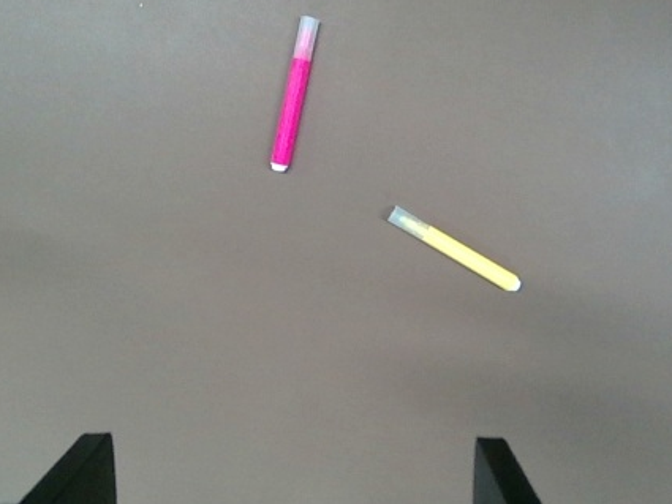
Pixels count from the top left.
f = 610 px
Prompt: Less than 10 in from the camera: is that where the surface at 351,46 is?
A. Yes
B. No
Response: B. No

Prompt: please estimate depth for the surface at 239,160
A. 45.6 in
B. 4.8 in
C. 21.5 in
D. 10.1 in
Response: C. 21.5 in

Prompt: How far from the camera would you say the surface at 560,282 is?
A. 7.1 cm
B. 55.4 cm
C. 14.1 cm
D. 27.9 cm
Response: B. 55.4 cm

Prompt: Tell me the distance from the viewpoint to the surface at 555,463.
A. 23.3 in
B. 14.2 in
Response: A. 23.3 in

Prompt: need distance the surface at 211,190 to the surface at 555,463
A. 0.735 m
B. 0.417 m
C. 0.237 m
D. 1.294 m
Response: B. 0.417 m

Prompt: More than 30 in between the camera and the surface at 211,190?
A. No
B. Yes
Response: A. No

